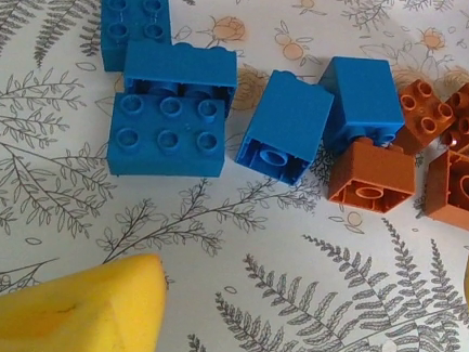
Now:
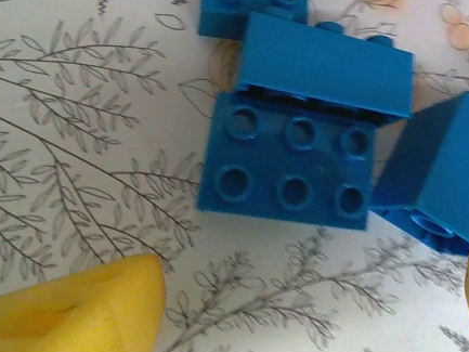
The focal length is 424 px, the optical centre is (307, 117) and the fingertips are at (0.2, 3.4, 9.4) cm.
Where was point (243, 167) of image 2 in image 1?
[134, 129]
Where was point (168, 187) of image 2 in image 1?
[92, 164]
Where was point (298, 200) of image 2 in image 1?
[172, 144]
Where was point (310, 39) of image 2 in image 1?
[169, 50]
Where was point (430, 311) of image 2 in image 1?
[293, 225]
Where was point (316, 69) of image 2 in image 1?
[173, 66]
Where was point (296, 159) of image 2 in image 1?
[169, 122]
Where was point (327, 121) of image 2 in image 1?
[189, 100]
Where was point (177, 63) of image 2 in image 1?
[92, 89]
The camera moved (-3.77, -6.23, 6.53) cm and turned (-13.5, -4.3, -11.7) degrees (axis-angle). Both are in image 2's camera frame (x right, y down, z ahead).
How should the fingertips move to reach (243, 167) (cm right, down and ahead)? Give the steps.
In image 1: (134, 129)
Lens distortion: small
With the camera's turn undone = (134, 129) rotated by (13.5, 4.3, 11.7) degrees = (177, -3)
Shift in y = -3 - 167 = -170 px
Pixels from centre = -3 - 117 = -120 px
Depth = (focal length × move down - pixels from centre × move ahead) / shift = (424 × (-6.23) - (-120) × 6.53) / (-170) = (-2641.52 - (-783.6)) / (-170) = -1857.92 / (-170) = 10.9 cm
Right of the camera = (x - centre x) × depth / focal length = (243 - 307) × 10.9 / 424 = -1.6 cm
Down from the camera = (y - centre y) × depth / focal length = (167 - 117) × 10.9 / 424 = 1.3 cm
From the fingertips = (right, down, depth) - fingertips = (-1.6, 1.3, 10.9) - (0.2, 3.4, 9.4) = (-1.8, -2.1, 1.5) cm
Between the fingers? no
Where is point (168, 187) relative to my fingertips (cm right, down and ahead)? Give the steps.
In image 1: (92, 164)
Lens distortion: small
With the camera's turn undone = (92, 164) rotated by (13.5, 4.3, 11.7) degrees = (133, 24)
Shift in y = 24 - 187 = -163 px
Pixels from centre = 24 - 117 = -93 px
Depth = (focal length × move down - pixels from centre × move ahead) / shift = (424 × (-6.23) - (-93) × 6.53) / (-163) = (-2641.52 - (-607.29)) / (-163) = -2034.23 / (-163) = 12.5 cm
Right of the camera = (x - centre x) × depth / focal length = (168 - 307) × 12.5 / 424 = -4.1 cm
Down from the camera = (y - centre y) × depth / focal length = (187 - 117) × 12.5 / 424 = 2.1 cm
From the fingertips = (right, down, depth) - fingertips = (-4.1, 2.1, 12.5) - (0.2, 3.4, 9.4) = (-4.3, -1.3, 3.1) cm
Between the fingers? no
